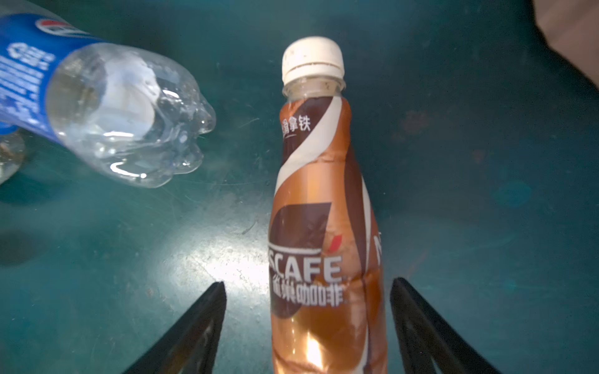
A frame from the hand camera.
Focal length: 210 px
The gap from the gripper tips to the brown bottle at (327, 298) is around 1.7 centimeters.
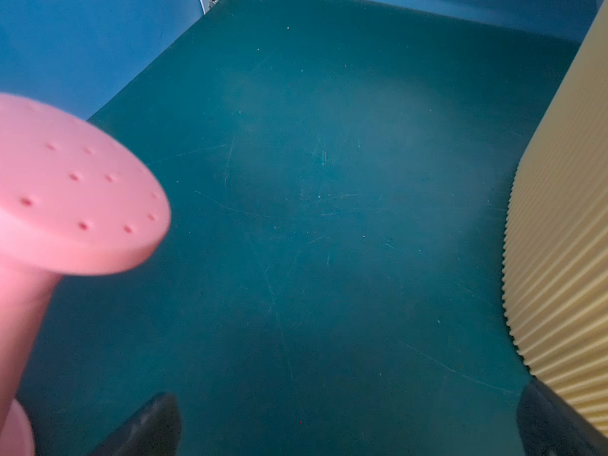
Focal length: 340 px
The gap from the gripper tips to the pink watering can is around 8.0 centimeters.
